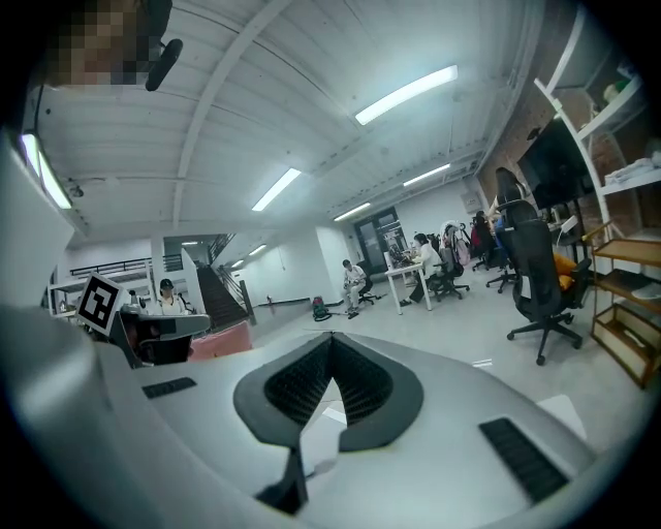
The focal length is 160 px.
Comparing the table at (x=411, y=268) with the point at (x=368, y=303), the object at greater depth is the point at (x=368, y=303).
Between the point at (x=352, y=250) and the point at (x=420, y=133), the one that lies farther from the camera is the point at (x=352, y=250).
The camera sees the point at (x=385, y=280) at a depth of 5.59 metres.
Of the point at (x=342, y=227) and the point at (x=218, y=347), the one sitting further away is the point at (x=342, y=227).
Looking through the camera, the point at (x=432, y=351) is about 1.26 metres away.
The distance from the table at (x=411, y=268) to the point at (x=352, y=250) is 3.09 metres.
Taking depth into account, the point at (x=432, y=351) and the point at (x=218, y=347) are 1.87 metres apart.
